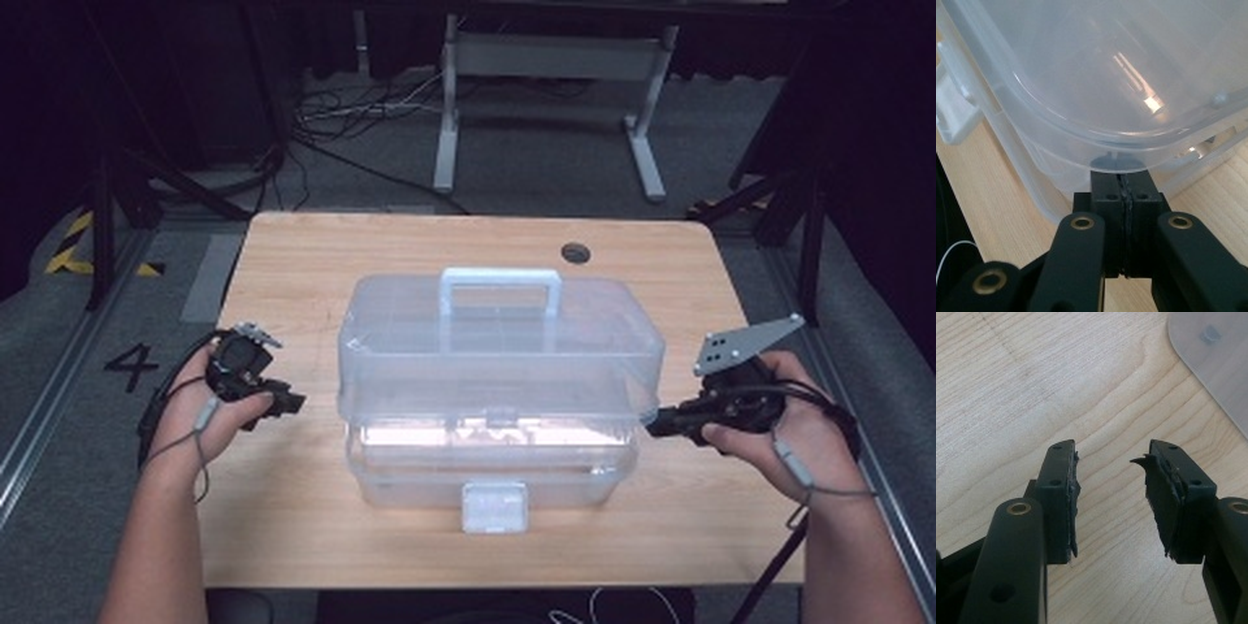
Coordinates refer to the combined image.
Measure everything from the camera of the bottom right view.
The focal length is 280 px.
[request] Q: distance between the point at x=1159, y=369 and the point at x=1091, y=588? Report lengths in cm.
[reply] Estimated: 12.8 cm.
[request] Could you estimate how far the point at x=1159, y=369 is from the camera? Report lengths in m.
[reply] It's roughly 0.167 m from the lens.
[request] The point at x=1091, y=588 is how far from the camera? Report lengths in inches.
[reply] Maybe 5.6 in.
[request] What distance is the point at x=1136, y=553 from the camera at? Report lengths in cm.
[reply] Around 14.8 cm.
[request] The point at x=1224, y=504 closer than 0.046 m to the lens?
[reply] no
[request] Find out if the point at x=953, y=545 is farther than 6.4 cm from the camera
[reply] yes
